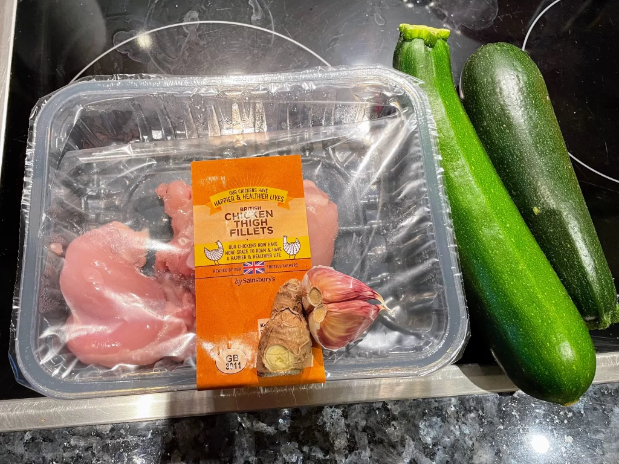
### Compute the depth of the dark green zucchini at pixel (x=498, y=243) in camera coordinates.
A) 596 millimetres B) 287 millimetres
B

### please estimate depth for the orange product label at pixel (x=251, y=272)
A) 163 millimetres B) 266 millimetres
B

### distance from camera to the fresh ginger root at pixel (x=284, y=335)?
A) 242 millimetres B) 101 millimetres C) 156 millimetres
A

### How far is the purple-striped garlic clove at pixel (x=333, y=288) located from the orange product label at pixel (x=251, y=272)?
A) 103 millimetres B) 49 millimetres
B

